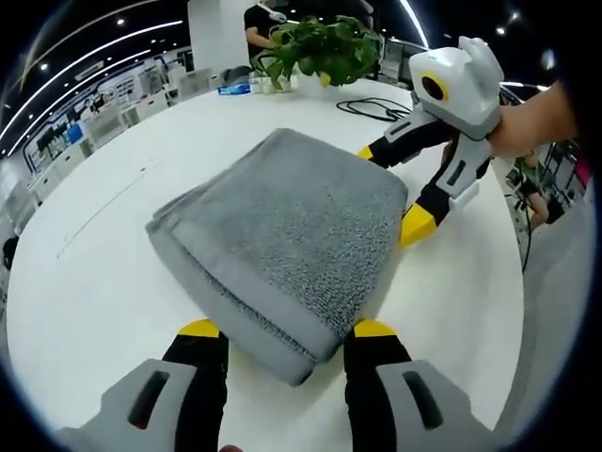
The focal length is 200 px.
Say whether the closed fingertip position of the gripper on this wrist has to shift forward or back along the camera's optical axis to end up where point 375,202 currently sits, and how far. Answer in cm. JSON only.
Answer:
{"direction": "forward", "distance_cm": 2.1}

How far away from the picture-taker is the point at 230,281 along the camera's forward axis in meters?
0.104

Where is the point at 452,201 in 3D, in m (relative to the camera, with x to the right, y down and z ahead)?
(0.119, -0.022, 0.116)

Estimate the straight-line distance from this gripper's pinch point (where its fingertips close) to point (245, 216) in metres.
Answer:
0.070

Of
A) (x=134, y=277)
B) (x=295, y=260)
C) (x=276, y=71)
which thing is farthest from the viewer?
(x=276, y=71)

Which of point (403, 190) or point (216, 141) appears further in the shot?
point (216, 141)

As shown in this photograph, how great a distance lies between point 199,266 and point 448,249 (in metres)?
0.220

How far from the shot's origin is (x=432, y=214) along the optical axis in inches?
4.95

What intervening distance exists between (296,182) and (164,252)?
0.117 meters

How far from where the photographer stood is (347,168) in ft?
0.550

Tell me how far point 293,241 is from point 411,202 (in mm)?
162

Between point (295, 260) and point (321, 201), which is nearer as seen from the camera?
point (295, 260)

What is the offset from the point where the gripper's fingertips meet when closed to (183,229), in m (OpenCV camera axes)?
(-0.078, -0.051, 0.005)

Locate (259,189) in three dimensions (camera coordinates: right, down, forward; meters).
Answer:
(-0.030, -0.032, 0.158)

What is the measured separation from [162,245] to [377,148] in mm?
217

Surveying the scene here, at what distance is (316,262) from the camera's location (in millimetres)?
114

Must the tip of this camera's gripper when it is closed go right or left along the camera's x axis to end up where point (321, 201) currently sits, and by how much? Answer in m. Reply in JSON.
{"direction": "right", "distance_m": 0.021}

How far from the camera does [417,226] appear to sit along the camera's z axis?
13.2cm

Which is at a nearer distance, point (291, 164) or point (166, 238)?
point (166, 238)

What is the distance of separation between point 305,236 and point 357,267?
3.8 cm

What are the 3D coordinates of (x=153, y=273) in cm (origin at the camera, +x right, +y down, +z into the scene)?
(-12.8, 3.9, 14.5)

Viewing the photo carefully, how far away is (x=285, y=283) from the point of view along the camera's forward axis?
0.342 ft

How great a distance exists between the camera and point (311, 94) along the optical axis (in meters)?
0.565

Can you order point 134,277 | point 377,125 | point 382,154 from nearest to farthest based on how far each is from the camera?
1. point 134,277
2. point 382,154
3. point 377,125

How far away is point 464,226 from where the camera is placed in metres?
0.180

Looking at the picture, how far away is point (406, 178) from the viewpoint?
236 millimetres

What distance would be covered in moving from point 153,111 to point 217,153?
236.5 cm
